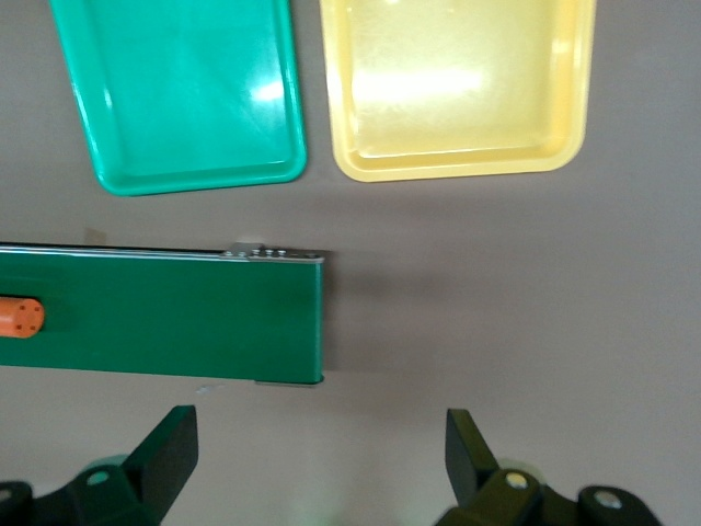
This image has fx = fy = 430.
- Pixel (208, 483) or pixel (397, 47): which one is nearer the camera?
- Pixel (397, 47)
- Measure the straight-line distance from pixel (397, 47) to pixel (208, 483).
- 663mm
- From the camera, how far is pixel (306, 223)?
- 518mm
